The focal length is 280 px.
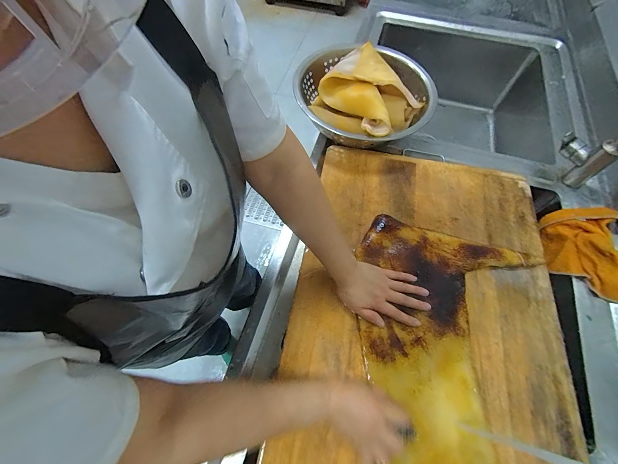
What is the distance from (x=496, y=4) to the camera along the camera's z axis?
109.3 centimetres

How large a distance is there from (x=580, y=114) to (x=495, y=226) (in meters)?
0.53

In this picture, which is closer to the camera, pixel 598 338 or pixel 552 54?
pixel 598 338

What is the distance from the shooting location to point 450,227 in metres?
0.56

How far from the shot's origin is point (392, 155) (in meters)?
0.66

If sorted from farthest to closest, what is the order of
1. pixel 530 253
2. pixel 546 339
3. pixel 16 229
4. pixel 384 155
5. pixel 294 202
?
pixel 384 155
pixel 530 253
pixel 546 339
pixel 294 202
pixel 16 229

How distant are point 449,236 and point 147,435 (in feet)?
1.75

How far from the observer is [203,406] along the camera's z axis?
28.0 cm

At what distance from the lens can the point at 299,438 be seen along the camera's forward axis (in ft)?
1.28

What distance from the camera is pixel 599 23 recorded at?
0.83 m

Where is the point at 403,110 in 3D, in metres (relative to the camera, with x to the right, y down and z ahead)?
(0.220, -0.284, 0.650)

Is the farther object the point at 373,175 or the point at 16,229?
the point at 373,175

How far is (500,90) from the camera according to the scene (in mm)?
1095

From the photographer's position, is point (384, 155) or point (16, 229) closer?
point (16, 229)

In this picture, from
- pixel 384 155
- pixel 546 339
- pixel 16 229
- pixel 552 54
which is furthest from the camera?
pixel 552 54

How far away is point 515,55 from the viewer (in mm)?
1035

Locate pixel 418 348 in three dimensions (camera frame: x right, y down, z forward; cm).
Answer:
(17.5, 18.5, 44.4)

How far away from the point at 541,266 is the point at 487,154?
0.33 meters

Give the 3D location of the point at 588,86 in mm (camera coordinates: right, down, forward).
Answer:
(773, -402, 771)

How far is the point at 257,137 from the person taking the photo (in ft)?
0.98

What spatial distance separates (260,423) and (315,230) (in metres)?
0.24

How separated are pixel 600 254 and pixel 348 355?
1.711 feet

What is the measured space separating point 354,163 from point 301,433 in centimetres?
51.5
